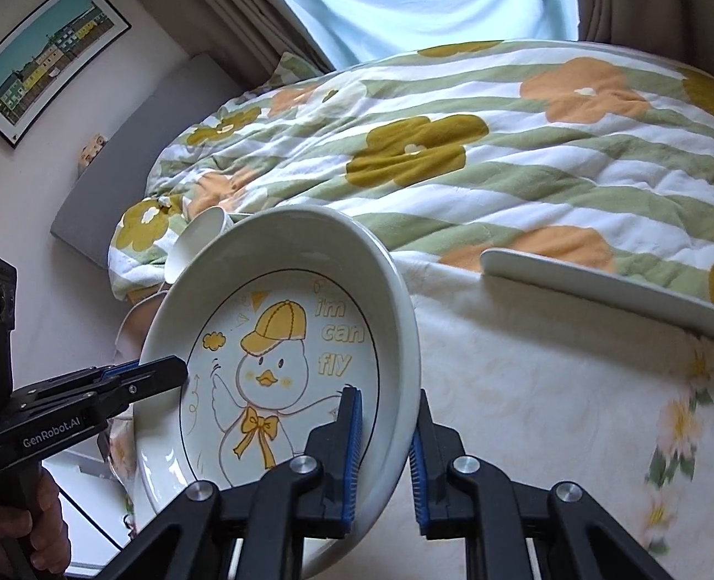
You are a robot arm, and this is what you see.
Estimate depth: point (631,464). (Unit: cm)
Approximately 12.6 centimeters

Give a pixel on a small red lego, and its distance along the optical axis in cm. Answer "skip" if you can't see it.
skip

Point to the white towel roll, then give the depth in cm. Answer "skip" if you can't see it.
skip

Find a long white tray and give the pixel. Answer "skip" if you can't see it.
(644,297)

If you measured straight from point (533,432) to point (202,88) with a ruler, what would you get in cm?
Approximately 174.6 centimeters

